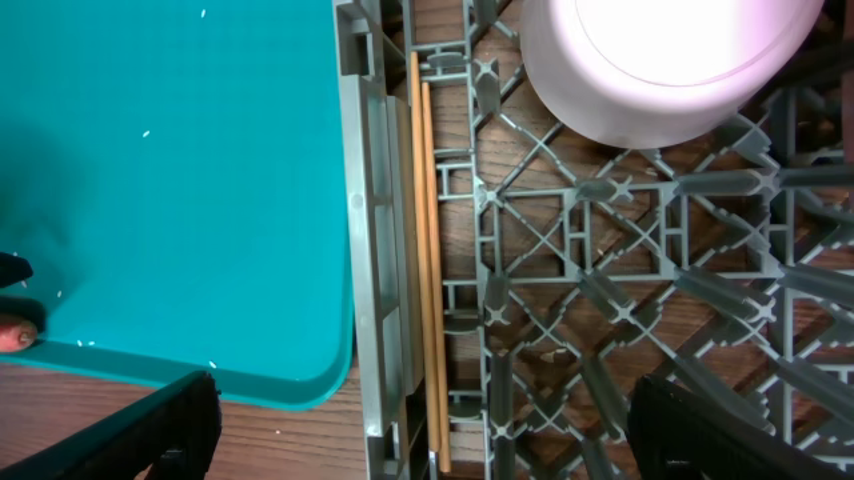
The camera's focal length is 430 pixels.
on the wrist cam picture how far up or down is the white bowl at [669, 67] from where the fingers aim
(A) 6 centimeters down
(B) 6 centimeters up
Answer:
B
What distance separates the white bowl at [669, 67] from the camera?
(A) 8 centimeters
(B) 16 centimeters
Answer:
B
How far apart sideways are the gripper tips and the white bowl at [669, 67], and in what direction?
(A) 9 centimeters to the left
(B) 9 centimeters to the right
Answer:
B
